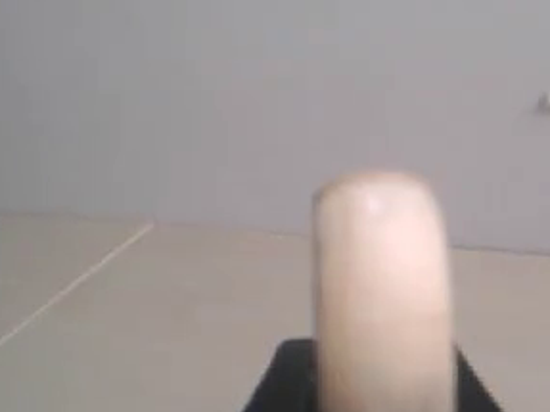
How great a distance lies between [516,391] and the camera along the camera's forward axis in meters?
0.572

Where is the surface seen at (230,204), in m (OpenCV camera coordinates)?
(-0.042, -0.002, 0.919)

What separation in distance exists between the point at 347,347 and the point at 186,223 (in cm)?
91.4

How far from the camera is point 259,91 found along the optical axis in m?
0.793

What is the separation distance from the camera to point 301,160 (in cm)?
81.0

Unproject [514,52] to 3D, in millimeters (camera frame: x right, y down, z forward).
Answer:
(156, -100, 601)

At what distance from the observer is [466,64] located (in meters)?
0.633

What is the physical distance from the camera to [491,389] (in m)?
0.584

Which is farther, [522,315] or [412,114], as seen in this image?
[412,114]

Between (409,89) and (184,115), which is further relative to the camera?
(184,115)

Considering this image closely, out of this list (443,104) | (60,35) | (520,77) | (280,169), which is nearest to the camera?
(520,77)

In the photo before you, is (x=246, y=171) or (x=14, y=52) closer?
(x=246, y=171)

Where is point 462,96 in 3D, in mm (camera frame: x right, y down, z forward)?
(132, -77, 652)

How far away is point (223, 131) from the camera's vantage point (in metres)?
0.859

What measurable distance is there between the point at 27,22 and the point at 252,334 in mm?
427

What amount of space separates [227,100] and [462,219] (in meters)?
0.239

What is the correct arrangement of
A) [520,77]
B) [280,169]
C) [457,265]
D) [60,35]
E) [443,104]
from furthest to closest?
[60,35] → [280,169] → [457,265] → [443,104] → [520,77]

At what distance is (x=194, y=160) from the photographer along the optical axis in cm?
91.6

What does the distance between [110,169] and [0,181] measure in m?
0.253

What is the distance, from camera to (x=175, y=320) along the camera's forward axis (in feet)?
2.698

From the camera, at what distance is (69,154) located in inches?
42.06

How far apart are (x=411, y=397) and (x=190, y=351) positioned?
0.699m

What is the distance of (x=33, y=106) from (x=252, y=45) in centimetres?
38.3
